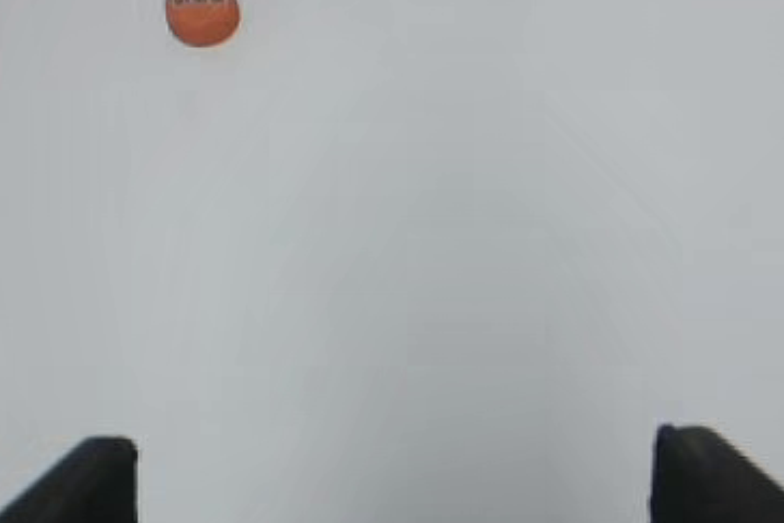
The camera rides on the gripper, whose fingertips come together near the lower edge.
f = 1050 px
Query: Let me know the depth of the cap. Reply in plain English.
Result: 43.6cm or so.
Query: Tell me the sideways offset of the cap relative to the end effector. Reply in plain English.
Result: My estimate is 7.5cm left.
